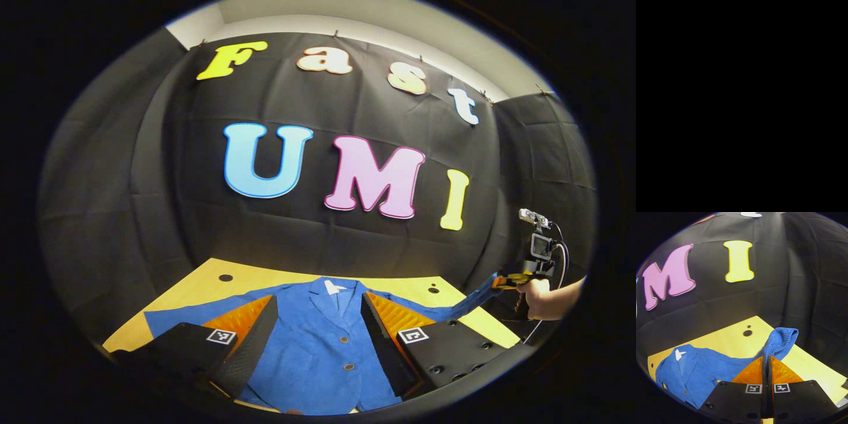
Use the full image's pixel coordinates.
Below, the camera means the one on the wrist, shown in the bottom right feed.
farther item, point (829,379) vs point (714,269): point (714,269)
measured depth of point (742,298) (mm): 571
point (761,364) vs point (787,289) closest: point (761,364)
point (737,382)-to-point (735,357) depth gap (mm): 327
